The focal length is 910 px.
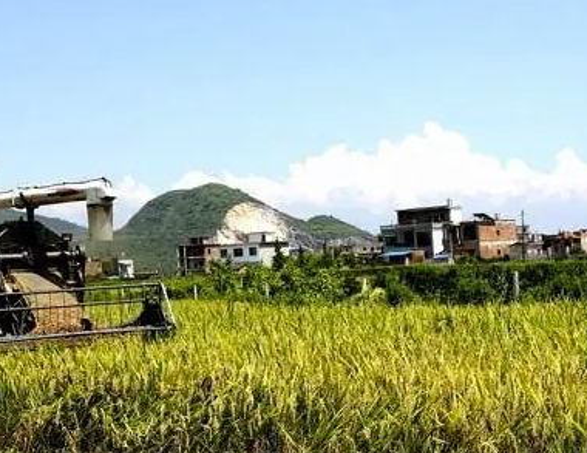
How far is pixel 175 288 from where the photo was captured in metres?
30.2

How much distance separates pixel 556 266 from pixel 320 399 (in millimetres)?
21938

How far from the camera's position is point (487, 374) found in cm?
527

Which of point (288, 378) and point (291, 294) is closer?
point (288, 378)

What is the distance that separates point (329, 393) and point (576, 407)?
5.21ft

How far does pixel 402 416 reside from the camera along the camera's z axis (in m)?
4.86

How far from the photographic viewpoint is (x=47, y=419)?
6.48 m

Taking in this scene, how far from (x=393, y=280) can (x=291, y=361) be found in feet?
61.1

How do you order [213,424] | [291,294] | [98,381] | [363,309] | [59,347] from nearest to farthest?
[213,424] < [98,381] < [59,347] < [363,309] < [291,294]

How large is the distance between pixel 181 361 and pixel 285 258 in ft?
49.2

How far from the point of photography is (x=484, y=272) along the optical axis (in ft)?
89.3

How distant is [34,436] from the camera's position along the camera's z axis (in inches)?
254

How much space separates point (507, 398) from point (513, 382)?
0.27 m

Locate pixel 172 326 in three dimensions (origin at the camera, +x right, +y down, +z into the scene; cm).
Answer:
(-116, 96, 869)

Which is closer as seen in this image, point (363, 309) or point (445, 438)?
point (445, 438)

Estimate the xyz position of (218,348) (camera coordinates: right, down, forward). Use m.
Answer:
(-0.60, 0.99, 7.32)

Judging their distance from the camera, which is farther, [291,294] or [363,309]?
[291,294]

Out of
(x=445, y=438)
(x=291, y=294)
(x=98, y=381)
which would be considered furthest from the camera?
(x=291, y=294)

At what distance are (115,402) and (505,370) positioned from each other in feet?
8.91

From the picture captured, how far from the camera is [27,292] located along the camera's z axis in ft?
28.2

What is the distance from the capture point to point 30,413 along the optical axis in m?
6.51

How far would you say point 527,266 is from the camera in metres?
29.4

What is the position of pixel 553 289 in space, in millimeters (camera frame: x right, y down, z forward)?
(6438, 1565, 22281)
